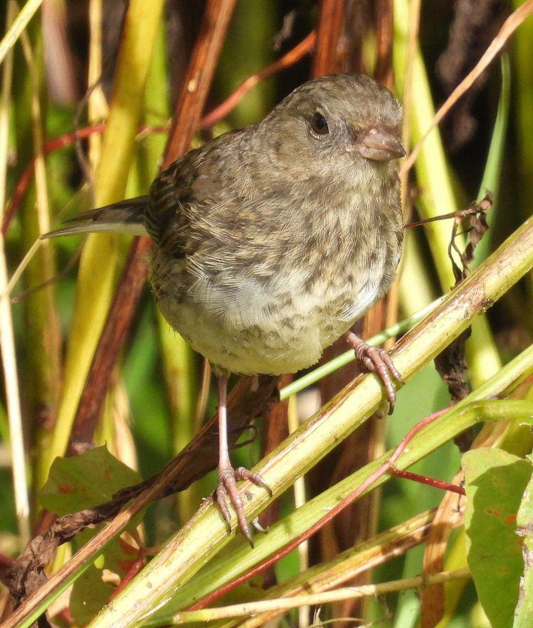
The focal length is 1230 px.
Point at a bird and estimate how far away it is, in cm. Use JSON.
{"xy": [276, 239], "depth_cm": 30.6}
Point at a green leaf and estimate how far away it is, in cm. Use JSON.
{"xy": [85, 481], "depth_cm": 30.8}
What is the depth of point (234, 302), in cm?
30.4
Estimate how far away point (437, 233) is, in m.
0.326
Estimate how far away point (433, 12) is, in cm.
44.6
